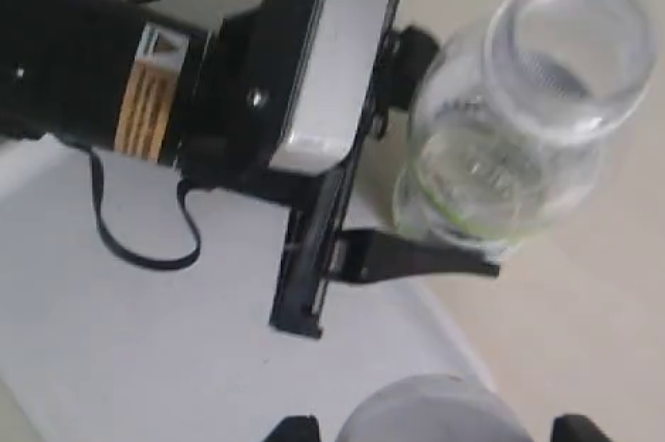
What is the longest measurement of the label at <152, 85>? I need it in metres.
0.042
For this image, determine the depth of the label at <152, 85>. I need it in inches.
8.9
